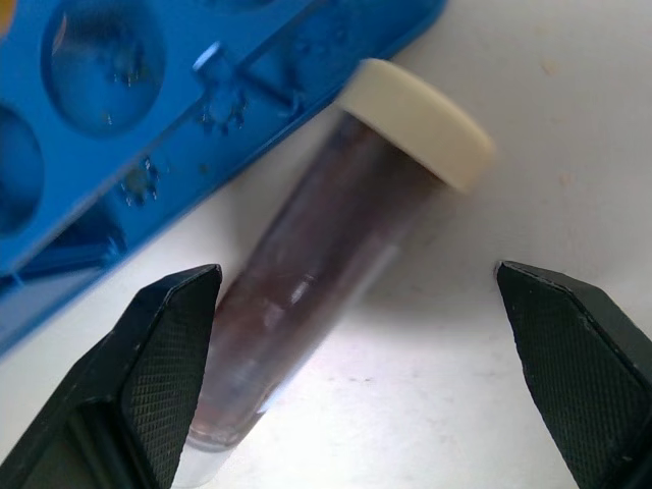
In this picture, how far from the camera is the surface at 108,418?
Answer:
2.2 inches.
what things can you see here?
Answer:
a capped tube, a blue plastic tray, black gripper fingers
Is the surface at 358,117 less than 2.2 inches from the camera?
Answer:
No.
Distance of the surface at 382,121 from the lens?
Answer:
3.0 inches.
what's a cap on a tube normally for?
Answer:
sealing the contents in
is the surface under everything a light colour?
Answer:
yes, the surface is whitish.
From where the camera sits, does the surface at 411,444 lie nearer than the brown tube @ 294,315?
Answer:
No.
